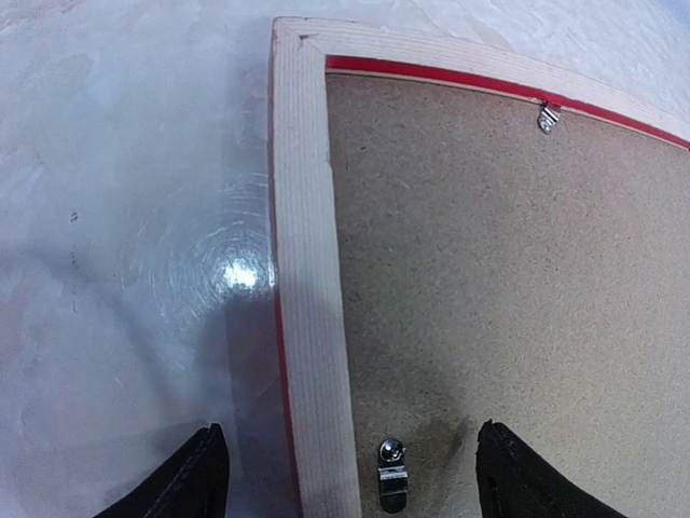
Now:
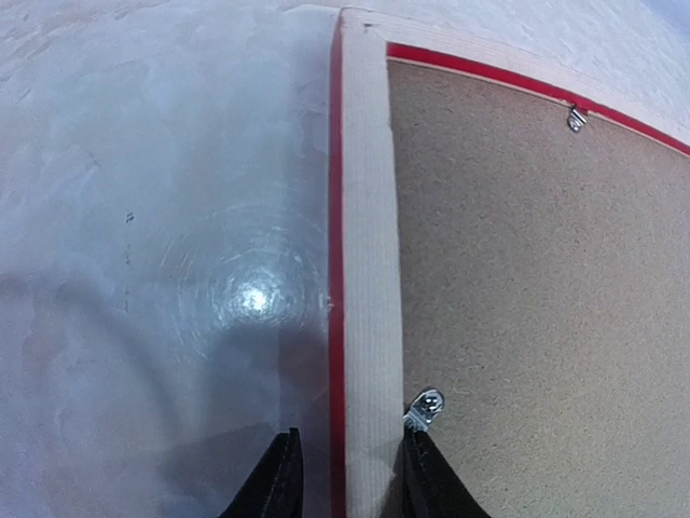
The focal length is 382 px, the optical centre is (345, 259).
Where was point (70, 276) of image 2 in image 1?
[22, 279]
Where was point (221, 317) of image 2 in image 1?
[164, 314]
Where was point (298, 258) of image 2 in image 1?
[241, 251]
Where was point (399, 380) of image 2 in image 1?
[339, 376]
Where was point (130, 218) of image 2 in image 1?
[75, 218]
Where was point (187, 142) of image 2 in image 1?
[128, 137]
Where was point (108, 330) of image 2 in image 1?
[59, 331]
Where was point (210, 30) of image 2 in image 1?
[155, 18]
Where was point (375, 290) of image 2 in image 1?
[312, 285]
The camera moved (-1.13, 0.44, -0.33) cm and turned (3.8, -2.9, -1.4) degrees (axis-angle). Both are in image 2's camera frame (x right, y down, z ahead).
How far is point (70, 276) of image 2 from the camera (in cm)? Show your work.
In image 1: (22, 279)
Lens distortion: too large to triangulate
Estimated depth ≈ 9.6 cm
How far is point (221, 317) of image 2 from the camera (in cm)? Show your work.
In image 1: (164, 314)
Lens distortion: too large to triangulate
Estimated depth ≈ 10.5 cm
